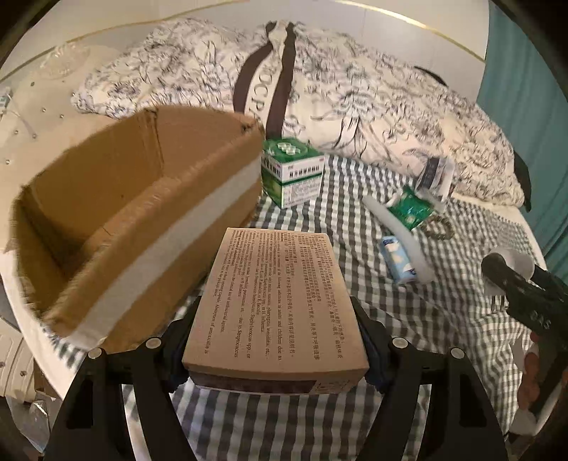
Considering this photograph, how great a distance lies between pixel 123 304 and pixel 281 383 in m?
0.119

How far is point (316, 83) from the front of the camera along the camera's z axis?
39.3cm

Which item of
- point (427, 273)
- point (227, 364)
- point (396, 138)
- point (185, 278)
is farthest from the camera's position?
point (396, 138)

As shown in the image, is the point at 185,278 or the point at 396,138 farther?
the point at 396,138

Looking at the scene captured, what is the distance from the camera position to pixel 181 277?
0.608ft

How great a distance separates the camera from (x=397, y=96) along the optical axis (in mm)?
375

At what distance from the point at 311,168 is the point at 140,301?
0.896 feet

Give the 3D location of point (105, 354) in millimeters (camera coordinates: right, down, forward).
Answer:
(-71, 46, 61)

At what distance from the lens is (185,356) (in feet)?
0.231

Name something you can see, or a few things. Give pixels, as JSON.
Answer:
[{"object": "cardboard container", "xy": [117, 227]}]

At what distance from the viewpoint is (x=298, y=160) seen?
0.289 m

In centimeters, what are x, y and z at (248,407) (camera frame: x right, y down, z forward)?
(-2.5, 14.9, 15.7)

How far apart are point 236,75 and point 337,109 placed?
0.781 ft

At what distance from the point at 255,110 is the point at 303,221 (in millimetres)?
279

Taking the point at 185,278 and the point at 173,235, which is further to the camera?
the point at 185,278

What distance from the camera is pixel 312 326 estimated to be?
8.8 cm

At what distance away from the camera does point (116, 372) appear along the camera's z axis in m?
0.056

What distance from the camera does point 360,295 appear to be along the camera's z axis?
0.241 metres
